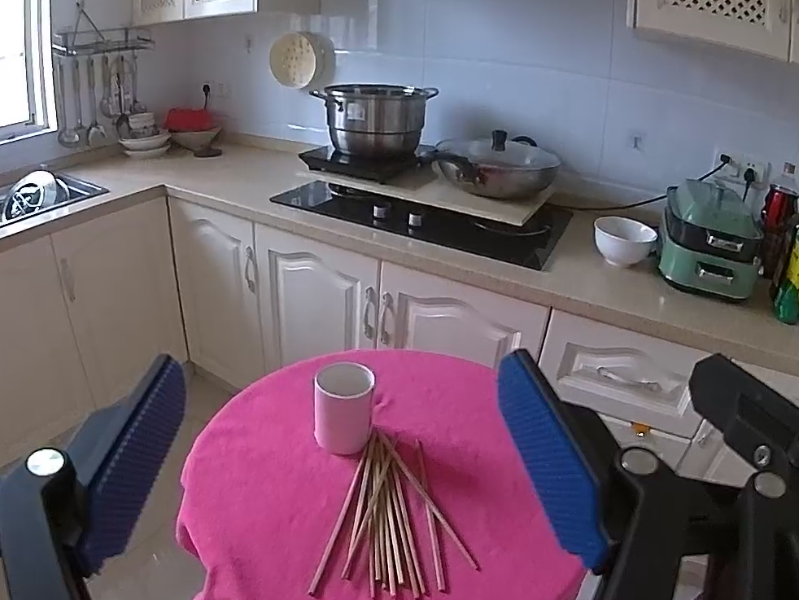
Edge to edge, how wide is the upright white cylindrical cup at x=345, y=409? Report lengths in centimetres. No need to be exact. 8 cm
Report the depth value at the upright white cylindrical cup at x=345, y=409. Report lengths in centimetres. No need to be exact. The camera is 62 cm from the upright white cylindrical cup at x=345, y=409.
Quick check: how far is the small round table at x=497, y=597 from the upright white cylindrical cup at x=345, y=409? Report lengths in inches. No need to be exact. About 12 in, straight-line.
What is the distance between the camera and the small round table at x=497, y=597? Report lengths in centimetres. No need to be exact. 42 cm.
